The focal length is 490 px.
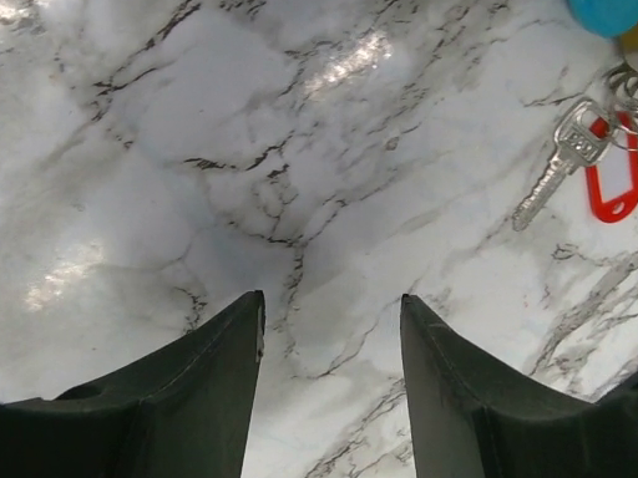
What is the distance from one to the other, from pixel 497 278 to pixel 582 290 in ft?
0.178

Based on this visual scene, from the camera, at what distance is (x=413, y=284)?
0.603ft

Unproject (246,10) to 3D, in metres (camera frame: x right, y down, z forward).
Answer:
(-0.018, -0.057, 0.123)

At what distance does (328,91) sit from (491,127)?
61 mm

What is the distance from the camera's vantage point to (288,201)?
151 millimetres

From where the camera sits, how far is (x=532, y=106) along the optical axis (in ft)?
0.540

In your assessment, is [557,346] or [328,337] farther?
[557,346]

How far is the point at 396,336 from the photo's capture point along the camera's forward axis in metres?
0.193

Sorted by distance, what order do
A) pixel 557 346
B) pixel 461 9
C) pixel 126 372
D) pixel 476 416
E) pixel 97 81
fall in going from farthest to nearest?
pixel 557 346 → pixel 461 9 → pixel 97 81 → pixel 126 372 → pixel 476 416

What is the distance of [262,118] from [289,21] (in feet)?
0.086

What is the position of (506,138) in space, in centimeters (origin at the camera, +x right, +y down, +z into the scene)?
(6.5, -3.5, 16.7)

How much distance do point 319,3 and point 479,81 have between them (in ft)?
0.190

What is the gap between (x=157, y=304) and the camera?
0.501ft

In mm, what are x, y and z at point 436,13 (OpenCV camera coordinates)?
(34, -65, 139)

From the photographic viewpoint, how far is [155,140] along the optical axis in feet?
0.429

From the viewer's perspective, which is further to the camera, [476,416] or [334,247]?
[334,247]

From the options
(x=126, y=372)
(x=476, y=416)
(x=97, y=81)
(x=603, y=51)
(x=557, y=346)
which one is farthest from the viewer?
(x=557, y=346)

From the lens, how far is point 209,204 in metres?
0.144

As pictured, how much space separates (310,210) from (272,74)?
4.3 centimetres

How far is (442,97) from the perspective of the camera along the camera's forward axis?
0.498 feet

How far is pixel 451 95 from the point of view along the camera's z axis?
15.2 centimetres

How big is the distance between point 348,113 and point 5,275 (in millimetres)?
104

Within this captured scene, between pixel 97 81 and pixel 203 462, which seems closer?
pixel 203 462
